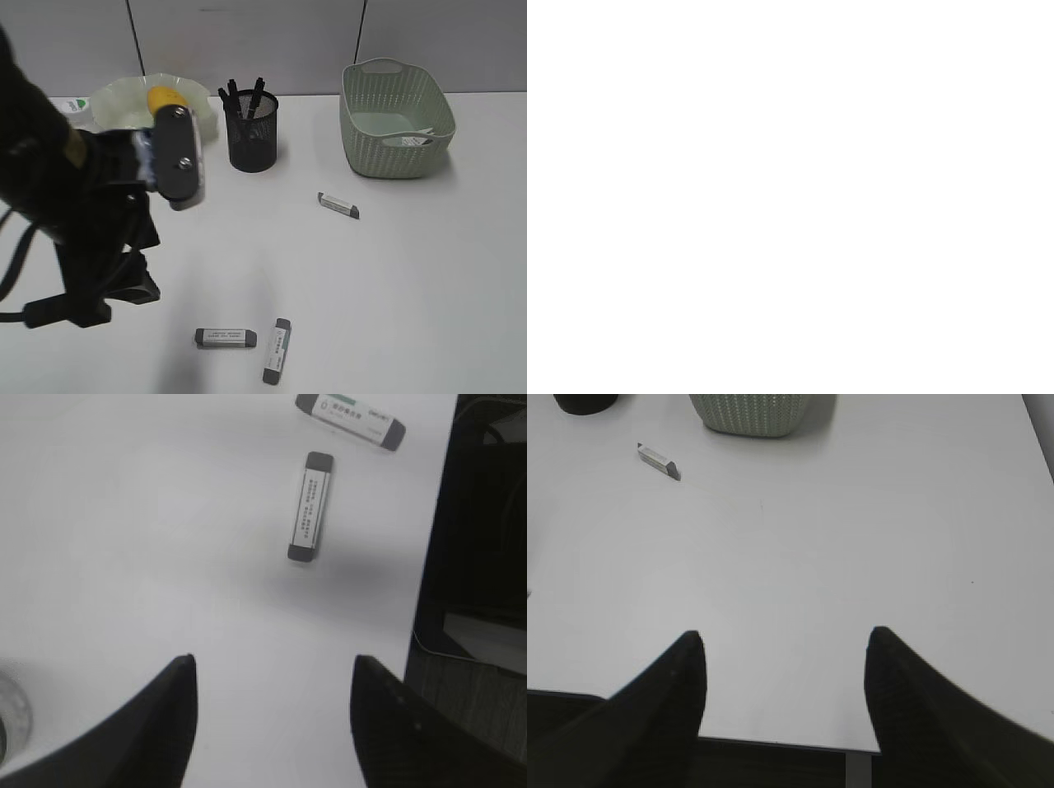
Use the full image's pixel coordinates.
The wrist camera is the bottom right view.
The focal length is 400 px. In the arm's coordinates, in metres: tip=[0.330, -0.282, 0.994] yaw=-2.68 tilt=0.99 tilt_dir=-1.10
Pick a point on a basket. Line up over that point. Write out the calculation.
Basket: pixel (752, 412)
Going straight down, the gripper lands at: (790, 766)
Gap right in the picture ≈ -0.036 m
Gap up in the picture ≈ 0.345 m
Picture right, in the arm's axes = (cos(yaw), sin(yaw)) = (cos(-2.68), sin(-2.68)) = (-0.895, -0.445)
Picture up, in the arm's axes = (-sin(yaw), cos(yaw)) = (0.445, -0.895)
Move = gap right * picture right + gap up * picture up = -0.036 * (-0.895, -0.445) + 0.345 * (0.445, -0.895) = (0.186, -0.293) m
Target = tip + move = (0.330, -0.282) + (0.186, -0.293) = (0.516, -0.575) m
Distance to move = sqrt(0.186^2 + (-0.293)^2) = 0.347 m
Already lined up (within 0.02 m)? 0.347 >= 0.02, so no
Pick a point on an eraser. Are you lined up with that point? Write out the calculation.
Eraser: pixel (658, 461)
Going straight down, the gripper lands at: (790, 766)
Gap right in the picture ≈ -0.138 m
Gap up in the picture ≈ 0.300 m
Picture right, in the arm's axes = (cos(yaw), sin(yaw)) = (cos(-2.68), sin(-2.68)) = (-0.895, -0.445)
Picture up, in the arm's axes = (-sin(yaw), cos(yaw)) = (0.445, -0.895)
Move = gap right * picture right + gap up * picture up = -0.138 * (-0.895, -0.445) + 0.300 * (0.445, -0.895) = (0.257, -0.207) m
Target = tip + move = (0.330, -0.282) + (0.257, -0.207) = (0.587, -0.489) m
Distance to move = sqrt(0.257^2 + (-0.207)^2) = 0.330 m
Lined up (within 0.02 m)? 0.330 >= 0.02, so no
